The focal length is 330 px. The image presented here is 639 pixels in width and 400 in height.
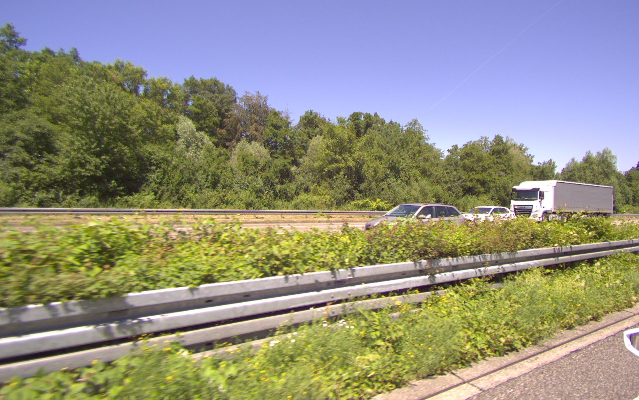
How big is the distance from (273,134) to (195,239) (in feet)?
179

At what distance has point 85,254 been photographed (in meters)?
2.92

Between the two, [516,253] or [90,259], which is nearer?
[90,259]

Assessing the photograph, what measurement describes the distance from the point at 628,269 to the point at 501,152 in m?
50.9

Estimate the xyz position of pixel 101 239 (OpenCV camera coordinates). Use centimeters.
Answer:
(-213, 35, 316)

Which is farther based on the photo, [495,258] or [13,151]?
[13,151]

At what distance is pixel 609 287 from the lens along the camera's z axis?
5.42 meters

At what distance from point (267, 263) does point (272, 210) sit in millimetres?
20016

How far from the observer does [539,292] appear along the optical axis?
4.55 metres

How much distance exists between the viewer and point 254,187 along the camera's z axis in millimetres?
25807

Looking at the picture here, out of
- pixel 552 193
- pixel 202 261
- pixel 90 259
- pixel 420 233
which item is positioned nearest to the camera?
pixel 202 261

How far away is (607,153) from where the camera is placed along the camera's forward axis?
5762 centimetres

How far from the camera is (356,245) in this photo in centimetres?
420

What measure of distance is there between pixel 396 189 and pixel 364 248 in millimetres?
29580

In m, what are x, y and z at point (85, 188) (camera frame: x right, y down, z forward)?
(-14.30, -0.83, 19.78)

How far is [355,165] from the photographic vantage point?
107 ft

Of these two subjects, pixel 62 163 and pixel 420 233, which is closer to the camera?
pixel 420 233

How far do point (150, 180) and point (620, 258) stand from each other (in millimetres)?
24369

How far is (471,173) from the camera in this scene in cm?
4643

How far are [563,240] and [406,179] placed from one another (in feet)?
91.8

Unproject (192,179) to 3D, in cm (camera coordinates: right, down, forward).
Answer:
(-985, -171, 2503)

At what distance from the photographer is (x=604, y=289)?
17.0 ft

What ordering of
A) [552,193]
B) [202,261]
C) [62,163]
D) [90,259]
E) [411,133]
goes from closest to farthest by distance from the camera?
[202,261], [90,259], [62,163], [552,193], [411,133]
